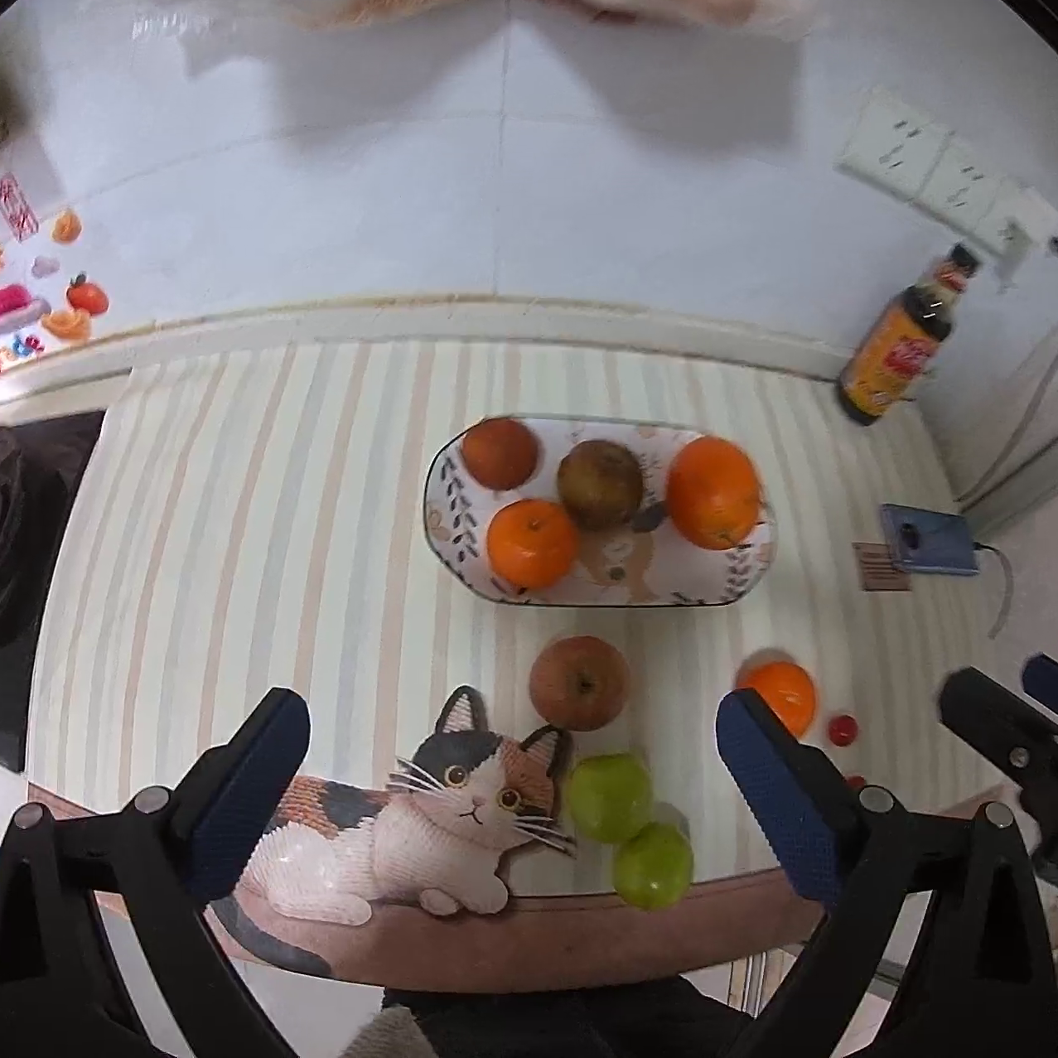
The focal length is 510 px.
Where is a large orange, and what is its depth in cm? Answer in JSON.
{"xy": [714, 504], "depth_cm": 33.1}
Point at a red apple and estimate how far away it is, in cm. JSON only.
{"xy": [579, 682], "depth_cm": 29.2}
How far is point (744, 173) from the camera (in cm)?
29.0
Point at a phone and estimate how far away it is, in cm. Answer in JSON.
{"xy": [929, 541], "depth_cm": 40.7}
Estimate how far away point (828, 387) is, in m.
0.487
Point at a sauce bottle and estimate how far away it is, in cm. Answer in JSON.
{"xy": [896, 355], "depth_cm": 37.1}
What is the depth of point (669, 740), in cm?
33.5
